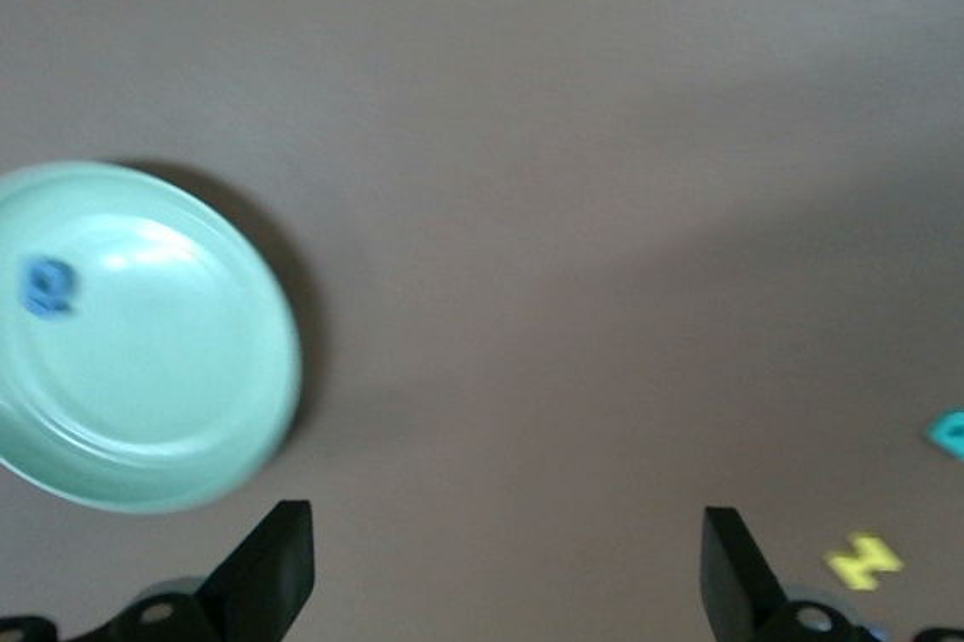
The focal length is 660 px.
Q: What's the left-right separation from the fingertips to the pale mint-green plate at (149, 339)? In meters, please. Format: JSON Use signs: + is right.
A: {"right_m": -0.223}
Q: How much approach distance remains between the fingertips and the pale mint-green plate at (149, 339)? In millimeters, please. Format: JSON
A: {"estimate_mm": 217}
